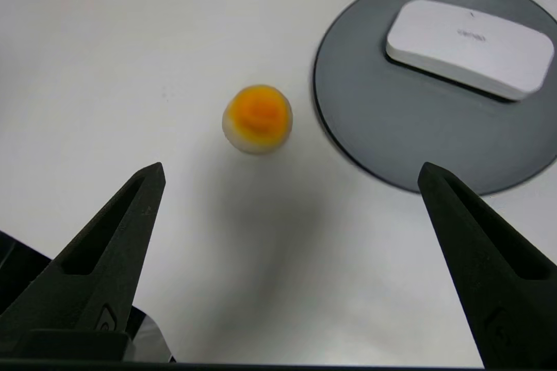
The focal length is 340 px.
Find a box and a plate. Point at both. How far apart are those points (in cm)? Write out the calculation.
Box: pixel (470, 46), depth ≈ 29.7 cm
Plate: pixel (408, 134), depth ≈ 31.2 cm
Gap across the image ≈ 9.0 cm
Depth gap = 31.2 - 29.7 = 1.5 cm
Total distance = sqrt(gap across the image^2 + depth gap^2) = sqrt(9.0^2 + 1.5^2) = 9.1 cm
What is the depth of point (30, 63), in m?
0.385
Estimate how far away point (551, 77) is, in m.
0.301
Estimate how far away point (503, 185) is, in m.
0.274
